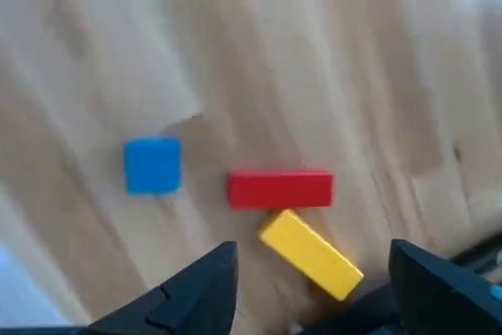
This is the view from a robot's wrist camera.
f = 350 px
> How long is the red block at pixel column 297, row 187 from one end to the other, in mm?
around 73 millimeters
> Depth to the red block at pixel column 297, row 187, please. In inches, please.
around 9.7 inches
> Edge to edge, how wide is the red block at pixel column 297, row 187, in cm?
around 2.5 centimeters
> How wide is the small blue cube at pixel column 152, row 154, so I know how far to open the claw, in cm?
around 3.2 centimeters
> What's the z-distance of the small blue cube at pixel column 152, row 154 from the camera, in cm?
around 20.3 centimeters
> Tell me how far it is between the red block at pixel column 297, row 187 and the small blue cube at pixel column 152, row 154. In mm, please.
around 99 millimeters
